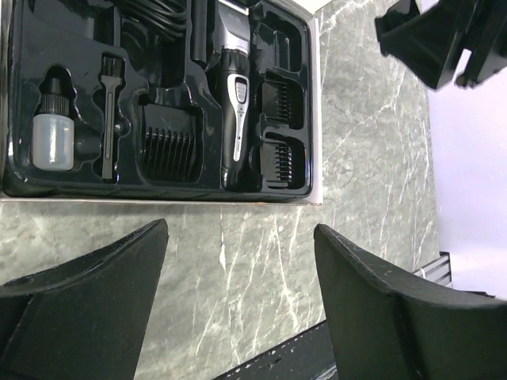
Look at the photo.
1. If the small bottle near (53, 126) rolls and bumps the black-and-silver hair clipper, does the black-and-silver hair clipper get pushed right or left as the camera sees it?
Right.
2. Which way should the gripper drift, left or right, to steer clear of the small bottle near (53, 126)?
Right.
